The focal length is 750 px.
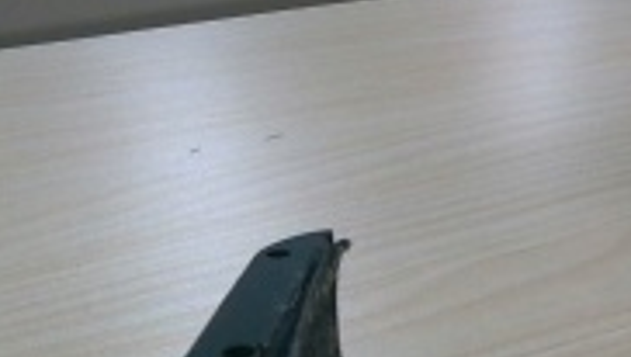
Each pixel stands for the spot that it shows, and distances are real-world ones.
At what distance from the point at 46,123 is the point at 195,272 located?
0.16 m

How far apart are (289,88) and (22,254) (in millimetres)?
164

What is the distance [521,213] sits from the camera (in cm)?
25.4

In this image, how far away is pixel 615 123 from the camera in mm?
317

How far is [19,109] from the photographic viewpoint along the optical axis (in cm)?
38.6

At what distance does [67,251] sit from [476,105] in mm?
187

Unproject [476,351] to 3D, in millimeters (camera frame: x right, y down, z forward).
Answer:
(42, 46, 191)

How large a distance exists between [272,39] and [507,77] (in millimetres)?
152

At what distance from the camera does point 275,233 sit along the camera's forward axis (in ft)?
0.84

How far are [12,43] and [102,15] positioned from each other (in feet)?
0.57

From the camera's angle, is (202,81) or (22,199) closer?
(22,199)

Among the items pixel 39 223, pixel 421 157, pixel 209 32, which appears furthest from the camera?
pixel 209 32

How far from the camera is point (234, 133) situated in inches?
13.27

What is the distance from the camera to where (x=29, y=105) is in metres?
0.39

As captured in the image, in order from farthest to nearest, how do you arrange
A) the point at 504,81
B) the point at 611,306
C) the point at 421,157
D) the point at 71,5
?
the point at 71,5, the point at 504,81, the point at 421,157, the point at 611,306

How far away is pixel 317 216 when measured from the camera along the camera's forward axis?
26.5 centimetres

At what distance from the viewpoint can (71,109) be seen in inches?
15.00

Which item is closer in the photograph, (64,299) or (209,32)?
(64,299)

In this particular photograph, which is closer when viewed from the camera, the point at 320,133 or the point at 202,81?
the point at 320,133

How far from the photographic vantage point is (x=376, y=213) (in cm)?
26.3

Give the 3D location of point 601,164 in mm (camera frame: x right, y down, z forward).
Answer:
(112, -6, 281)

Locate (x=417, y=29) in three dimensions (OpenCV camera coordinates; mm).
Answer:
(64, -91, 461)

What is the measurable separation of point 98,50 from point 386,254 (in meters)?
0.29
